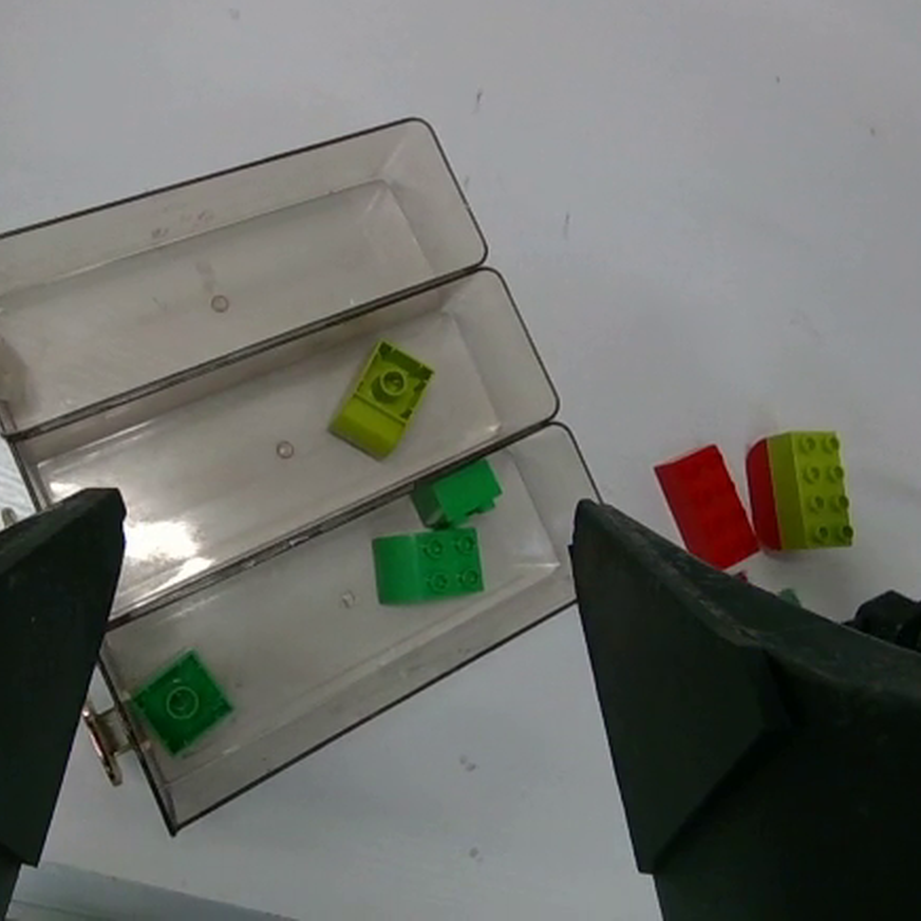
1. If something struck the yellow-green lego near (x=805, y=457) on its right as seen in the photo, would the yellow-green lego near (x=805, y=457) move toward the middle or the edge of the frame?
the middle
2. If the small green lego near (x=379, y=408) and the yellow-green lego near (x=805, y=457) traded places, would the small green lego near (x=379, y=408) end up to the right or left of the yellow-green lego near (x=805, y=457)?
right
